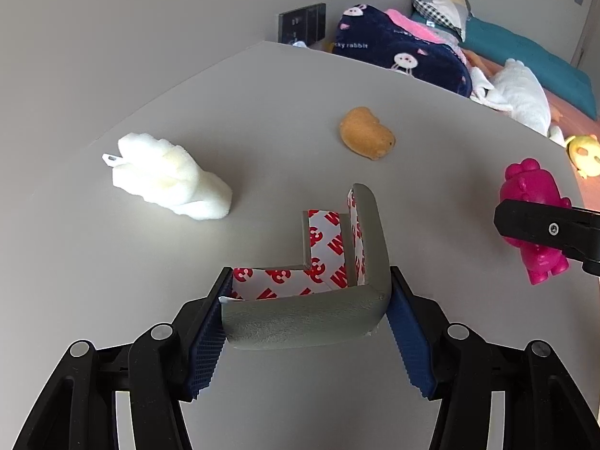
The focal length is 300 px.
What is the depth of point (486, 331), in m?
0.143
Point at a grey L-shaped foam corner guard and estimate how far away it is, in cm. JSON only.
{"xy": [311, 320], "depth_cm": 8.7}
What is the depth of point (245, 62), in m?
0.349
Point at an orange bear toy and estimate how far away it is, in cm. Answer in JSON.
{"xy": [366, 133], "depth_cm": 21.8}
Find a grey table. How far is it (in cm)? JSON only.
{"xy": [71, 276], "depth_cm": 14.1}
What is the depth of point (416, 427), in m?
0.109
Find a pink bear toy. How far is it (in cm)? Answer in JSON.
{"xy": [531, 185], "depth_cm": 11.9}
